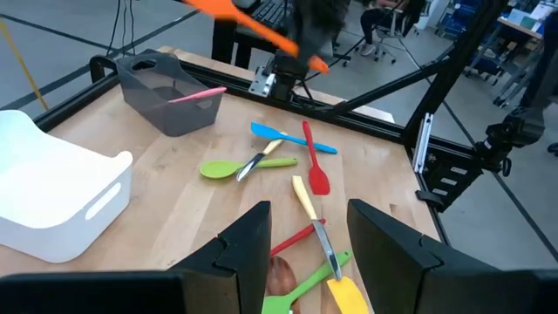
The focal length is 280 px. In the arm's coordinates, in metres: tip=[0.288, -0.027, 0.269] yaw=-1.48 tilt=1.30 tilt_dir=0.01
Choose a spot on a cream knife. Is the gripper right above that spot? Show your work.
Cream knife: pixel (303, 195)
Spot straight below the gripper: below the picture
Gap right in the picture ~ 0.098 m
Gap up in the picture ~ 0.287 m
Picture right, in the arm's axes = (cos(yaw), sin(yaw)) = (cos(-1.48), sin(-1.48)) = (0.091, -0.996)
Picture up, in the arm's axes = (-sin(yaw), cos(yaw)) = (0.996, 0.091)
Move = gap right * picture right + gap up * picture up = 0.098 * (0.091, -0.996) + 0.287 * (0.996, 0.091) = (0.295, -0.071) m
New position = tip + move = (0.288, -0.027) + (0.295, -0.071) = (0.583, -0.098) m
Distance to move = sqrt(0.295**2 + (-0.071)**2) = 0.303 m
Lined up (within 0.02 m)? 0.303 >= 0.02, so no
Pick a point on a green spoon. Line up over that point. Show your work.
Green spoon: pixel (221, 170)
Spot straight below the gripper: below the picture
Gap right in the picture ~ -0.051 m
Gap up in the picture ~ 0.311 m
Picture right, in the arm's axes = (cos(yaw), sin(yaw)) = (cos(-1.48), sin(-1.48)) = (0.091, -0.996)
Picture up, in the arm's axes = (-sin(yaw), cos(yaw)) = (0.996, 0.091)
Move = gap right * picture right + gap up * picture up = -0.051 * (0.091, -0.996) + 0.311 * (0.996, 0.091) = (0.305, 0.079) m
New position = tip + move = (0.288, -0.027) + (0.305, 0.079) = (0.593, 0.052) m
Distance to move = sqrt(0.305**2 + 0.079**2) = 0.315 m
Lined up to begin with (within 0.02 m)? 0.315 >= 0.02, so no
